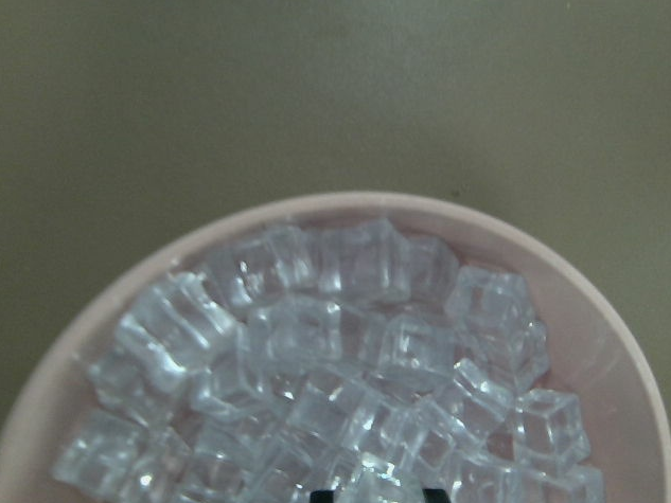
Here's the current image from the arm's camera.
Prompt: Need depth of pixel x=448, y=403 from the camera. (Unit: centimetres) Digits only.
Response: 18.1

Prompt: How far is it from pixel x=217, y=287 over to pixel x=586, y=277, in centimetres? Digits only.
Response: 18.8

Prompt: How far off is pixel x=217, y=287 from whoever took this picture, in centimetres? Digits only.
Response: 17.2

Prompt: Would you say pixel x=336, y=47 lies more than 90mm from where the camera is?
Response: Yes.

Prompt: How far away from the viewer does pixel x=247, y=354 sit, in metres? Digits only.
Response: 0.167

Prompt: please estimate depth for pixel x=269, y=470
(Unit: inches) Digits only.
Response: 6.6

